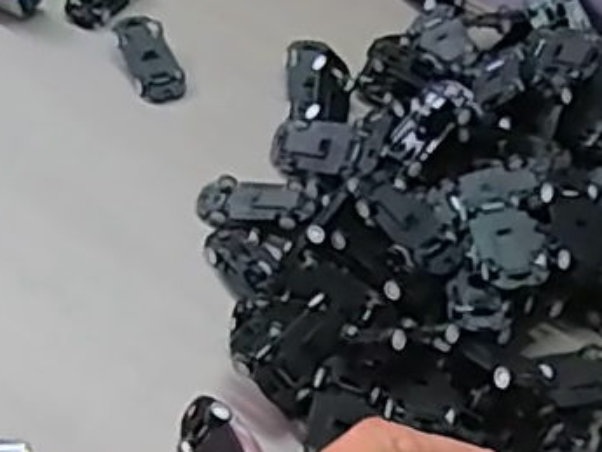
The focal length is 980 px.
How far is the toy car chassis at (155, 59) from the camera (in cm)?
60.7
